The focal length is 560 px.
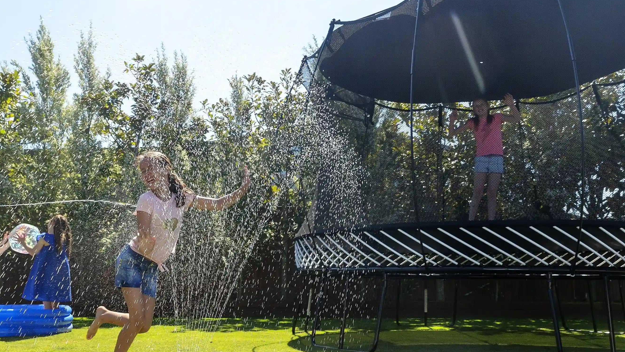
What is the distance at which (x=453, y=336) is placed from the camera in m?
6.21

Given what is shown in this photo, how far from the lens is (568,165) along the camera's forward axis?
5.81 meters

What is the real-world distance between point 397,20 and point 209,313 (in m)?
6.60

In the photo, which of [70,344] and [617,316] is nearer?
[70,344]

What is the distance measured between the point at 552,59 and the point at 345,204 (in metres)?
3.35

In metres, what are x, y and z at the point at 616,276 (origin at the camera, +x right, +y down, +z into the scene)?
(2.30, 0.76, 4.28)

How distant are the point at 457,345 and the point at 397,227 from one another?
1623 millimetres

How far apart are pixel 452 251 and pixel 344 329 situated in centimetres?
184

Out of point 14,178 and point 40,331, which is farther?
point 14,178

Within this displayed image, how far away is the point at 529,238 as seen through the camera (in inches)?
165

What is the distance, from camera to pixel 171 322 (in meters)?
8.23

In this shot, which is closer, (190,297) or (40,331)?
(40,331)

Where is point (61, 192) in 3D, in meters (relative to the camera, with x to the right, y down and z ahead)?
(-5.14, 0.35, 11.30)

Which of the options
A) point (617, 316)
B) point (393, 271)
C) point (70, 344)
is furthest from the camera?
point (617, 316)

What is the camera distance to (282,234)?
414 inches

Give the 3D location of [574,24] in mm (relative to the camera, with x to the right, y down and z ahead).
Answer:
(2810, -1626, 6110)

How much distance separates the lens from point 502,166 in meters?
5.89

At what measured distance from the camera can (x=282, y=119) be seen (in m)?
9.42

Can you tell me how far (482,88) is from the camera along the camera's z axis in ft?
24.2

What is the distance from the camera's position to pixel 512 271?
13.8ft

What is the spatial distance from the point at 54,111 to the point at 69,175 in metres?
2.75

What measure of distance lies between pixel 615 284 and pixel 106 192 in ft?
32.0

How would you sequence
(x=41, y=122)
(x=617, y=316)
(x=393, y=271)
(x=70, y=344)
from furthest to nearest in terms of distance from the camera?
(x=41, y=122) > (x=617, y=316) > (x=70, y=344) > (x=393, y=271)
